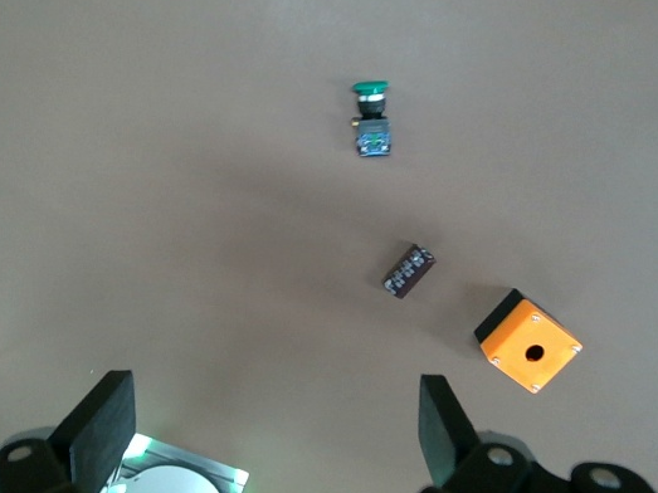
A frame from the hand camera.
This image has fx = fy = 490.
Quick sanity check: is the green cap closer than 74 cm to the end effector tips?
Answer: yes
